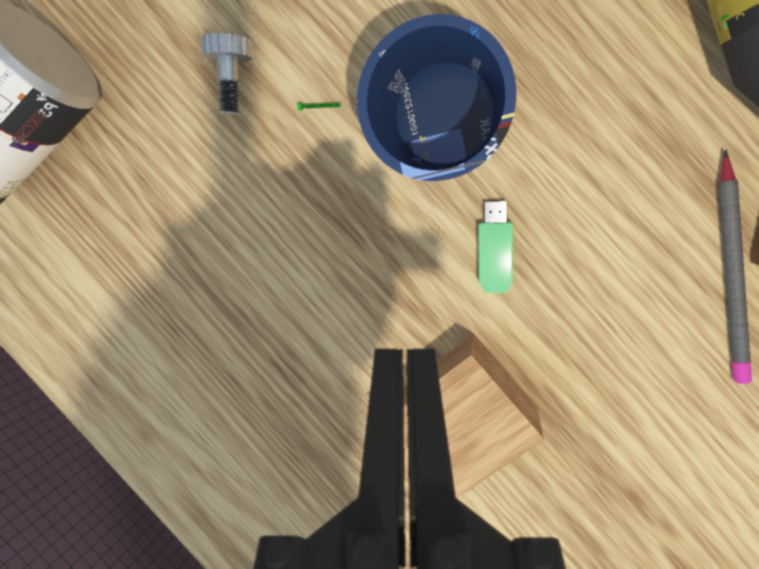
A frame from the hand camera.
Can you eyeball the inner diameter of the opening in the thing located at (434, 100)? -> 2.5 inches
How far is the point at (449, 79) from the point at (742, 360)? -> 8.8 inches
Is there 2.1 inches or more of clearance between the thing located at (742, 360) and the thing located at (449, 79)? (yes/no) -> Yes
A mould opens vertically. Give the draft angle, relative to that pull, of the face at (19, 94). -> 47°
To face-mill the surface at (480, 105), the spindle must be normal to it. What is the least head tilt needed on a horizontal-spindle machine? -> 90°
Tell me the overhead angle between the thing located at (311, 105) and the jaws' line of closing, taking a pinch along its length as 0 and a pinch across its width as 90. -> 1°
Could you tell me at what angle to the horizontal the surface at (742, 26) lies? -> 67°
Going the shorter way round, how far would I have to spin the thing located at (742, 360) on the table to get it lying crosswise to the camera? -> 80°
